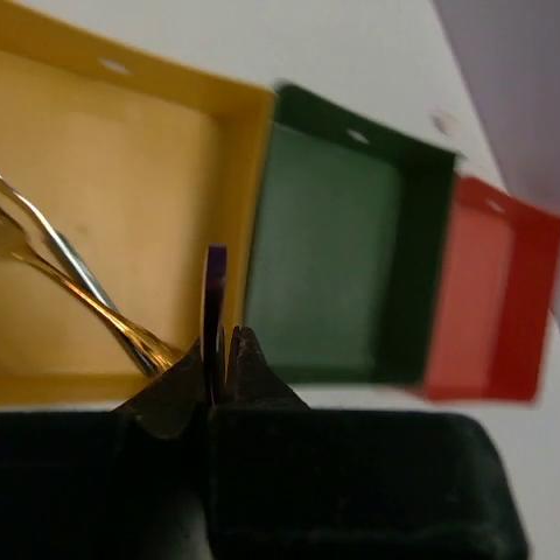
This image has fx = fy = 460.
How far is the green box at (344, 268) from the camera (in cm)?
36.8
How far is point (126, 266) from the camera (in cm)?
30.9
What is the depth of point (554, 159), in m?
0.455
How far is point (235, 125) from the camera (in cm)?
32.2
